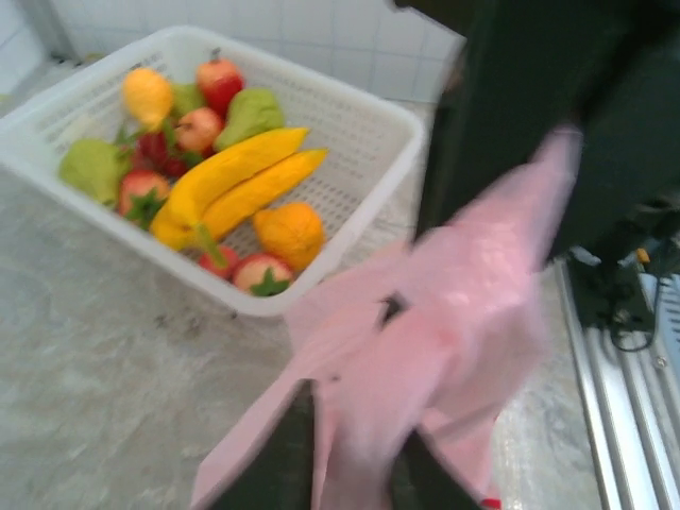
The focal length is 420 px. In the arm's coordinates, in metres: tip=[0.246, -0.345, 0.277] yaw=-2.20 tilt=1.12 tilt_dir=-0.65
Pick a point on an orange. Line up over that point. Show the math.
Orange: at (289, 232)
Spot straight below the gripper: (344, 400)
Offset right in the image ≈ -0.039 m
Offset up in the image ≈ 0.210 m
Image right, in the arm's axes = (cos(yaw), sin(yaw)) = (cos(-2.20), sin(-2.20)) = (-0.589, -0.808)
Image up, in the arm's axes = (-sin(yaw), cos(yaw)) = (0.808, -0.589)
Move = offset right · image right + offset up · image up = -0.039 · (-0.589, -0.808) + 0.210 · (0.808, -0.589) = (0.193, -0.092) m
Goal = tip + move = (0.246, -0.345) + (0.193, -0.092) = (0.439, -0.437) m
Distance to move = √(0.193² + (-0.092)²) = 0.214 m
Lined up before moving (within 0.02 m)? 0.214 ≥ 0.02, so no
